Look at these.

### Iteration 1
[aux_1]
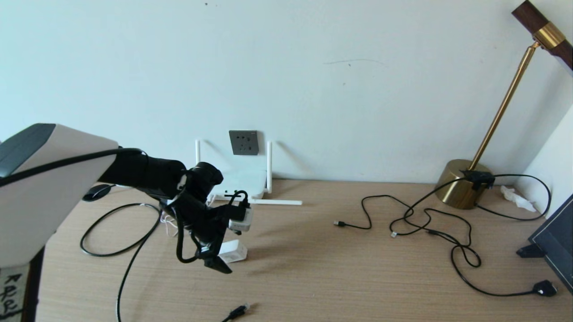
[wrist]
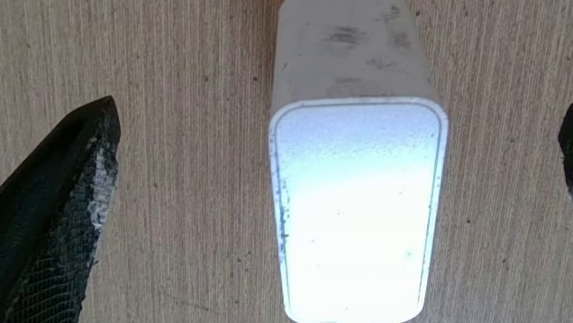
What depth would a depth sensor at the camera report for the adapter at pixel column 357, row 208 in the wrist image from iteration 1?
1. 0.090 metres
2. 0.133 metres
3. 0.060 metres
1. 0.090 metres

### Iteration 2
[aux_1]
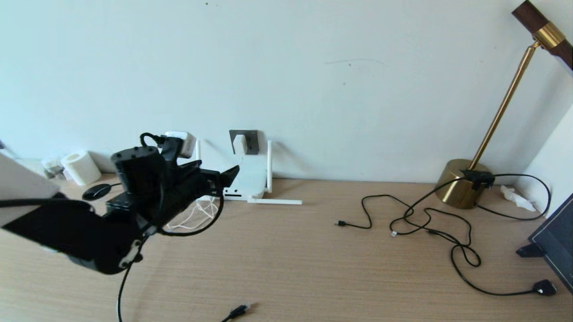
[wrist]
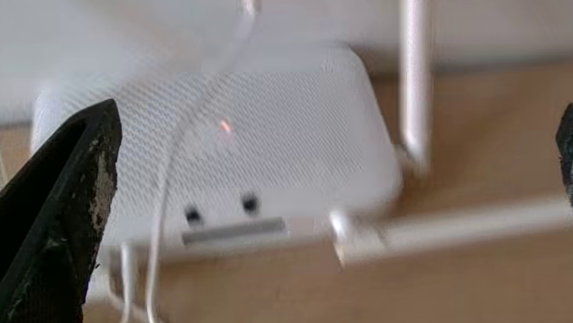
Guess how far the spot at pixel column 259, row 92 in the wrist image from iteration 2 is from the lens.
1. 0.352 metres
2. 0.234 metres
1. 0.352 metres

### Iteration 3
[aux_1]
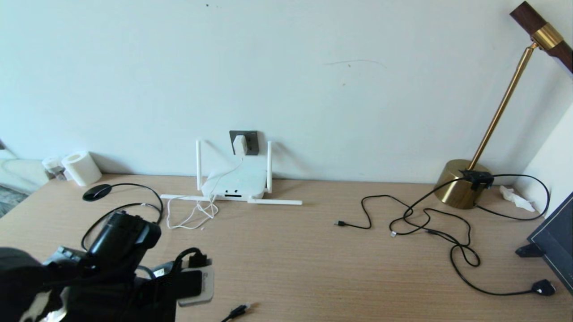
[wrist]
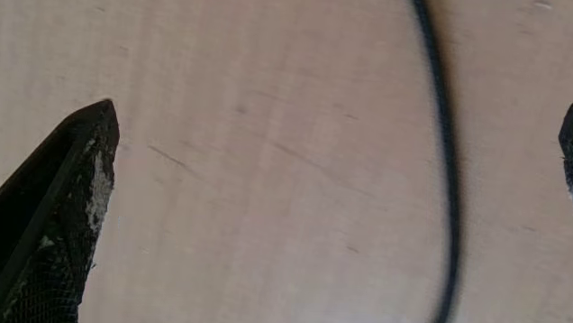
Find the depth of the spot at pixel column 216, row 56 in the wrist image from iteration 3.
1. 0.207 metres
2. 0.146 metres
1. 0.207 metres
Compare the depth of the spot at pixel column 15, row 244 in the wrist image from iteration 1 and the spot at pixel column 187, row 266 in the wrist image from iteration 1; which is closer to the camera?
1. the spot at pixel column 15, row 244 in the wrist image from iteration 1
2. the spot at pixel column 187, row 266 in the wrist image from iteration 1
1. the spot at pixel column 15, row 244 in the wrist image from iteration 1
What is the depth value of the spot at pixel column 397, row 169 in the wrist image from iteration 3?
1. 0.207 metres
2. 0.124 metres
1. 0.207 metres
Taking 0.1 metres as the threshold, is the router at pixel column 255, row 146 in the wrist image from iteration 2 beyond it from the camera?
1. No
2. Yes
2. Yes
